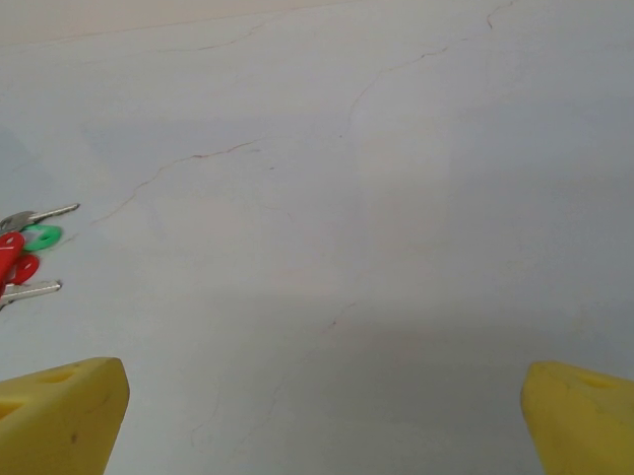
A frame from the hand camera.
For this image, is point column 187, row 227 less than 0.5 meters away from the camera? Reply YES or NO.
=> YES
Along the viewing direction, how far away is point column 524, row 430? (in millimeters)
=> 140 millimeters
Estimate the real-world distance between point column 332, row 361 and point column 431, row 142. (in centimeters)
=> 14.8 centimeters
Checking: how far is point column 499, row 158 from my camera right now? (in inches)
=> 8.9 inches
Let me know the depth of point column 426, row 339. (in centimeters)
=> 16.8 centimeters
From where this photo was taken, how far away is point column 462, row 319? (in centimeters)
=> 17.0 centimeters
